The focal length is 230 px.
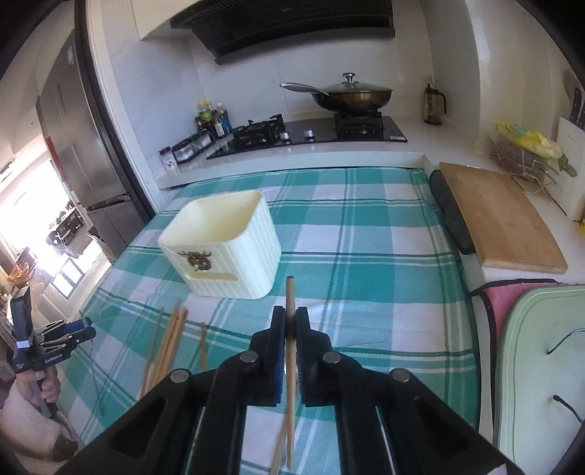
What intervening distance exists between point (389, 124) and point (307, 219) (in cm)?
63.4

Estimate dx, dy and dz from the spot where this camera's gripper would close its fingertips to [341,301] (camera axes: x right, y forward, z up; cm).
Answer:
(7.5, 18.7, -3.4)

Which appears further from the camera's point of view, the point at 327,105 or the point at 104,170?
the point at 104,170

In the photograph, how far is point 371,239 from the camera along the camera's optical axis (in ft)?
1.285

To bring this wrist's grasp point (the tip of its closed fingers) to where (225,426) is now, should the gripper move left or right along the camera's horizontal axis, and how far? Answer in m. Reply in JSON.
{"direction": "left", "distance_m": 0.017}

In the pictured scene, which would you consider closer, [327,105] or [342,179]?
[342,179]

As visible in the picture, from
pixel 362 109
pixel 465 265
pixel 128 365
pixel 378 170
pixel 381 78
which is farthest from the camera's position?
pixel 381 78

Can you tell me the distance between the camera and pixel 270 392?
0.063 meters

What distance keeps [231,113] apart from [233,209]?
3.426 ft

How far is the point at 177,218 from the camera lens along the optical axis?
1.160 feet

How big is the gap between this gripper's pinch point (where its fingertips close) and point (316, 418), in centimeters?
17.5

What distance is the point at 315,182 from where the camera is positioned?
58.5 centimetres

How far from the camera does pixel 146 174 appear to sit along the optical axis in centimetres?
78.5

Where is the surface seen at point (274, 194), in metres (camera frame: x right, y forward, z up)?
(-0.039, 0.582, 0.155)

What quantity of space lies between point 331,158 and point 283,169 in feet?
0.512

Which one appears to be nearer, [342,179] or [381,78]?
[342,179]

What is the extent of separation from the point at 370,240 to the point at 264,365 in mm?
361

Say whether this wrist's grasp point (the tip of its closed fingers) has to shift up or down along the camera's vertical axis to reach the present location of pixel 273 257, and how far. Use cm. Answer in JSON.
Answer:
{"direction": "up", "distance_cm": 2.9}

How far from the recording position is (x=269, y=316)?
12.83 inches

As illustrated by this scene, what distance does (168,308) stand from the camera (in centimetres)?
37.2

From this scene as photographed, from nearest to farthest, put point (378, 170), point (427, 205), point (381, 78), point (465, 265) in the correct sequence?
1. point (465, 265)
2. point (427, 205)
3. point (378, 170)
4. point (381, 78)

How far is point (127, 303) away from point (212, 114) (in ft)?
3.471

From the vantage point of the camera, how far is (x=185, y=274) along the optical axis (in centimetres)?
33.6

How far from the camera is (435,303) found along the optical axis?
268 mm

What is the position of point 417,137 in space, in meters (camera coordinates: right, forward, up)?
(0.442, 0.605, 0.398)

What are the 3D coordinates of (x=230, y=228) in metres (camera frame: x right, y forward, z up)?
(-0.107, 0.403, 0.045)

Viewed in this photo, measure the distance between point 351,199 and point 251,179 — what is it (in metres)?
0.343
